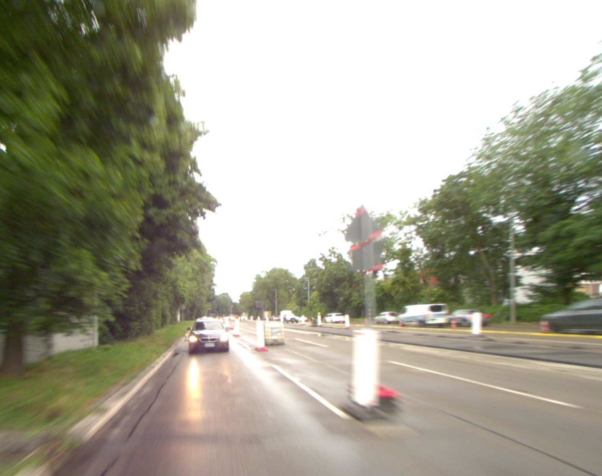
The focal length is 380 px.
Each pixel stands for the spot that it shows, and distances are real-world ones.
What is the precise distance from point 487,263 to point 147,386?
3530cm

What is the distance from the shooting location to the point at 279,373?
10523mm

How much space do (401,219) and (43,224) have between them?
47.6 meters

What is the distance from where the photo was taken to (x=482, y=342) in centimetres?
1949

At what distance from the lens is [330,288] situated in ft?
223

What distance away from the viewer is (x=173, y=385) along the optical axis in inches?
331

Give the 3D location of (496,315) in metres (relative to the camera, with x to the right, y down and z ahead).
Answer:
(15.60, 6.89, 36.20)

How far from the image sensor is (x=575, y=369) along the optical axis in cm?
1128

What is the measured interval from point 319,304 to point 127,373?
73.4 meters

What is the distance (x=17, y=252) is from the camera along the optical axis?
17.8 feet

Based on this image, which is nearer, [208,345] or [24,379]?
[24,379]

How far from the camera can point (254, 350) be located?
17507mm

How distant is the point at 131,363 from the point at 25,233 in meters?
4.56

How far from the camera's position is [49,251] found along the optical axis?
6073mm

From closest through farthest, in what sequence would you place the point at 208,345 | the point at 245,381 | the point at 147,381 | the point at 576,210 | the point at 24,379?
1. the point at 24,379
2. the point at 147,381
3. the point at 245,381
4. the point at 208,345
5. the point at 576,210

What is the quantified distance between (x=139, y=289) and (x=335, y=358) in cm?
959

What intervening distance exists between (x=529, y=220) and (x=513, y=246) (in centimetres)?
637

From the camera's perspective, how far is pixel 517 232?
38638 mm

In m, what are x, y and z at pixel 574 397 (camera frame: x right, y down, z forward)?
(4.79, 2.97, 7.86)

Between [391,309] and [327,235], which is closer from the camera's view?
[391,309]

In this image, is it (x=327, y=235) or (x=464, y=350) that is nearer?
(x=464, y=350)

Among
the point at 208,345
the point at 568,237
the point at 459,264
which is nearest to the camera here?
the point at 208,345

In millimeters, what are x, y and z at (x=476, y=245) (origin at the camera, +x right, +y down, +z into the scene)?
(15019, 1248, 40101)
